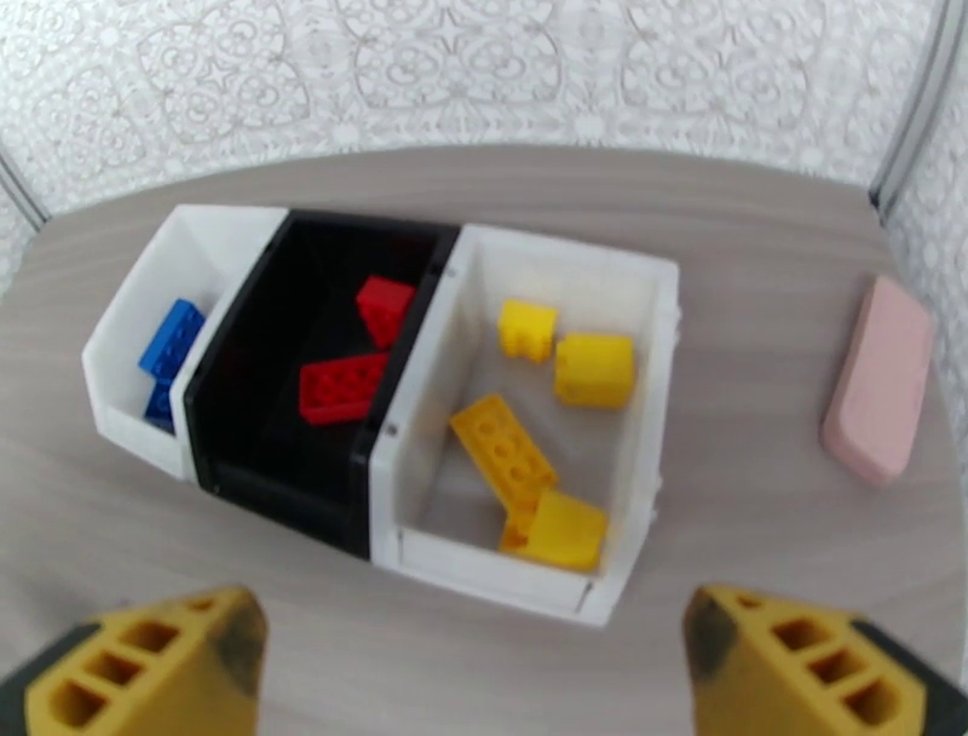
Q1. How much distance separates the camera from the yellow brick at (525, 326)? I need it in cm.
A1. 29.3

Q2. Quick one: is the yellow brick at (525, 326) leftward of the tool tip? Reply YES or NO.
A2. NO

Q3. How much approach distance remains between the fingertips and the red plastic brick at (338, 389)? I need it in cm.
A3. 20.4

Q4. Let me know the depth of the pink block. I need it in cm.
A4. 24.0

Q5. Lateral shift needed to align the end effector with the red plastic brick at (338, 389)? I need it in cm.
A5. 8.7 left

